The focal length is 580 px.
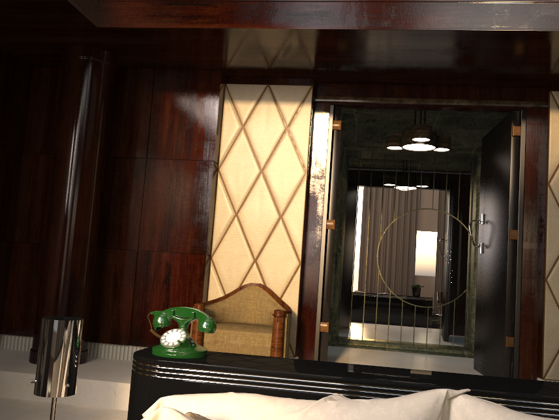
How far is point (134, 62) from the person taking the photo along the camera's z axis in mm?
3826

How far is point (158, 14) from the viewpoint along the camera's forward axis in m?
3.25

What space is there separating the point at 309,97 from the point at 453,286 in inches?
101

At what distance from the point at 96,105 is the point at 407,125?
2803 millimetres

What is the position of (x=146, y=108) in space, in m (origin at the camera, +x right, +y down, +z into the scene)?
(-0.89, -0.67, 3.89)

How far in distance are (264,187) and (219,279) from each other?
2.19ft

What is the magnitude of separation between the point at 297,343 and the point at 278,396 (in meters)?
2.30

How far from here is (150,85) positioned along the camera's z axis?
391 cm

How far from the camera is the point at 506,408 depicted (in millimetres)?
1191

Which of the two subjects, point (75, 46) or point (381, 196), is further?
point (381, 196)

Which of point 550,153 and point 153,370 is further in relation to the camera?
point 550,153

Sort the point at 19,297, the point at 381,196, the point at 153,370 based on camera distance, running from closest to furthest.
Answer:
the point at 153,370 < the point at 19,297 < the point at 381,196

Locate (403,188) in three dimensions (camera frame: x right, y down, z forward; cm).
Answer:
(120, -21, 555)

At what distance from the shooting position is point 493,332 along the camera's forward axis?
12.7 feet

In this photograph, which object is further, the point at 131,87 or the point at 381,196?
the point at 381,196

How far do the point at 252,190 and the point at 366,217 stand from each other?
2049mm

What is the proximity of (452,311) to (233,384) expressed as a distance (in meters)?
4.28

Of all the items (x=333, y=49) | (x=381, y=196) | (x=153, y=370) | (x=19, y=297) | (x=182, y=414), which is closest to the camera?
(x=182, y=414)

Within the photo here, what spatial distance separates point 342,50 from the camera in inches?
132

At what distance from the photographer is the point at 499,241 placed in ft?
12.7

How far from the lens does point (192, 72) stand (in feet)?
12.7

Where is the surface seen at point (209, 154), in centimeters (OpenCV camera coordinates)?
(-45, -36, 379)

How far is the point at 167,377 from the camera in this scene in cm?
149
